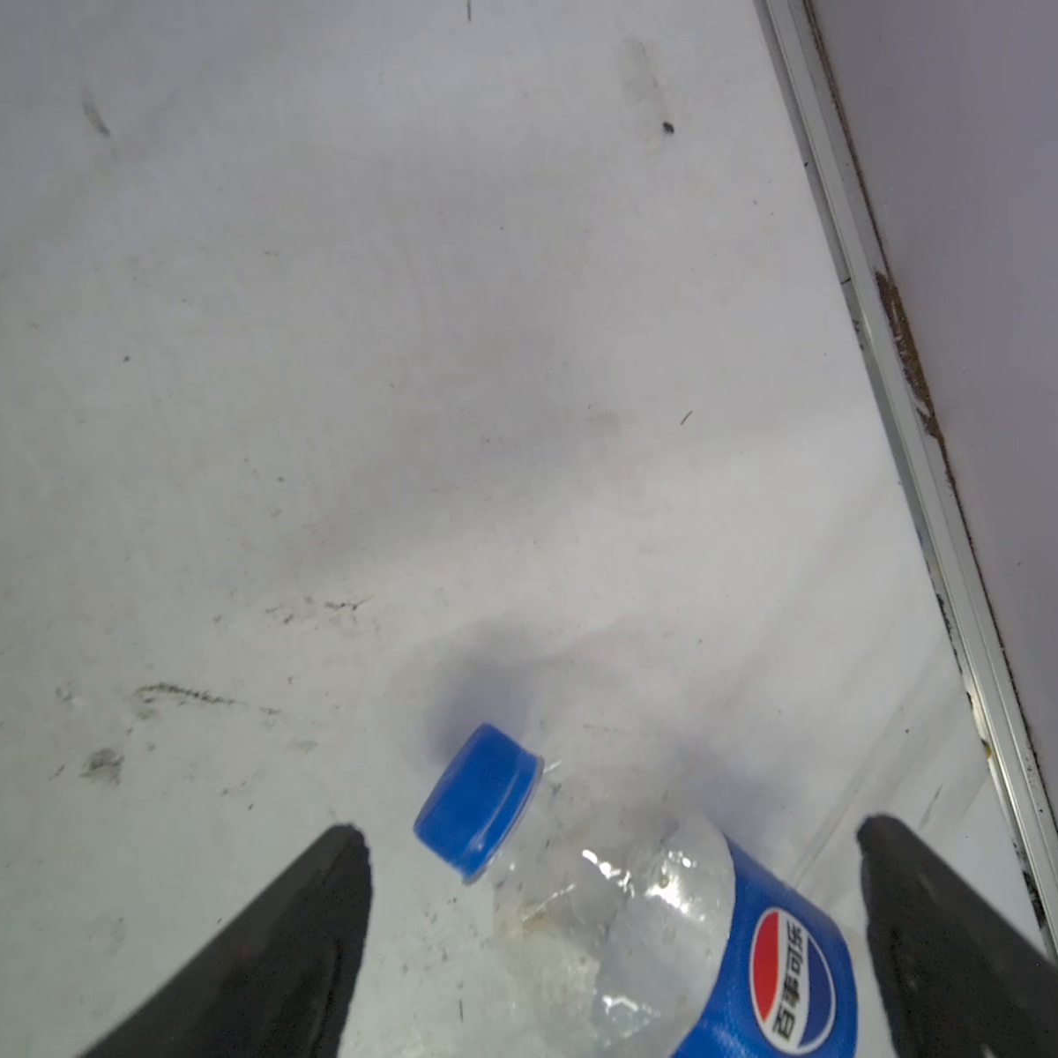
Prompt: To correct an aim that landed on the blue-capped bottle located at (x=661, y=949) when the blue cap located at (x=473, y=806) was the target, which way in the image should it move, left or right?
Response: Left

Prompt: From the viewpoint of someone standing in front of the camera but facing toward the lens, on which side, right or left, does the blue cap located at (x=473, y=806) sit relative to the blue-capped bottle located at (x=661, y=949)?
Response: Right

